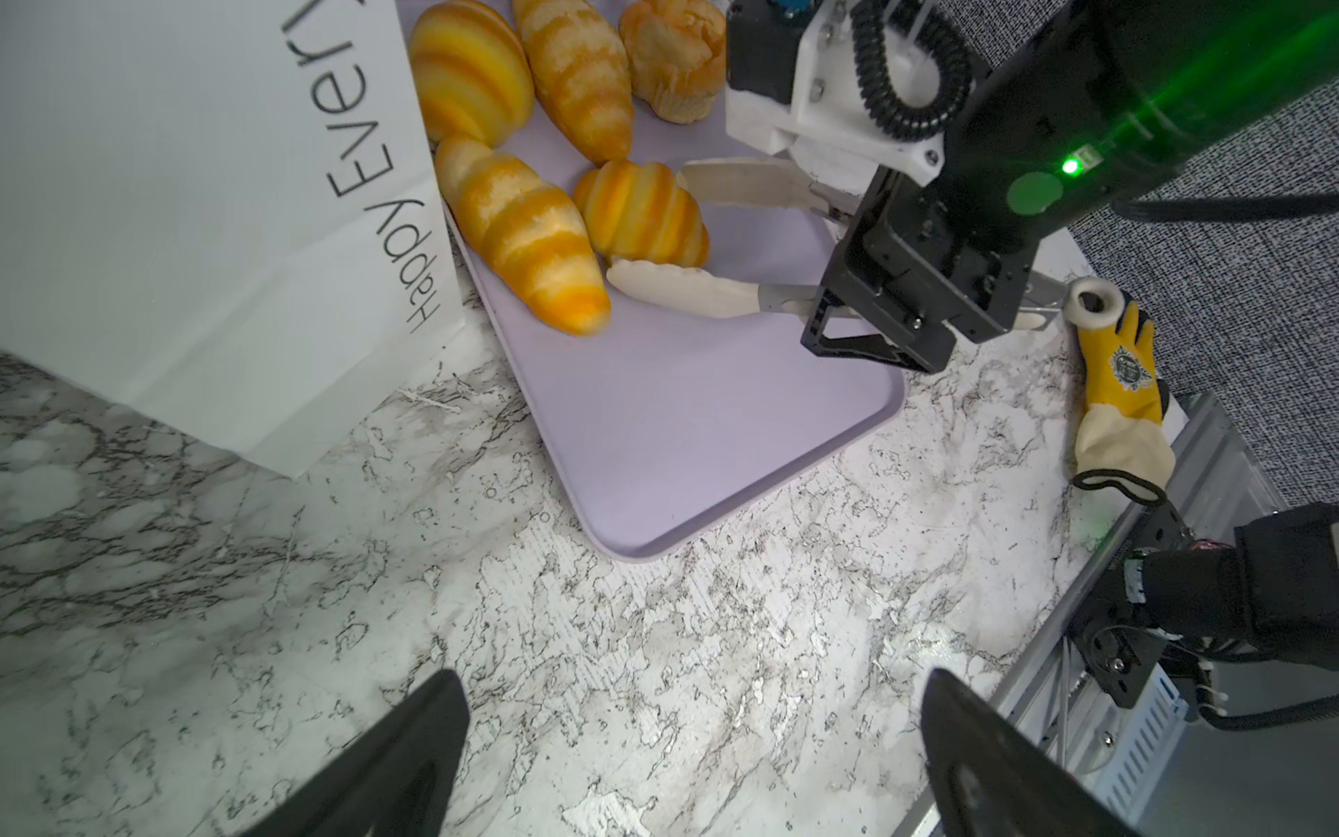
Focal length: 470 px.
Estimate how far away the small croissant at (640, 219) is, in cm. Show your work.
Real size ~ 5.7 cm
Edge pixels: (638, 260), (645, 164)
Size in pixels = sqrt((645 - 638)**2 + (260 - 164)**2) = 96 px
Depth = focal length * real size / size in pixels = 470 * 5.7 / 96 = 27.9 cm
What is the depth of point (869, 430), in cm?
33.4
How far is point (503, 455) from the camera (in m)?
0.259
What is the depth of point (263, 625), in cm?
20.6
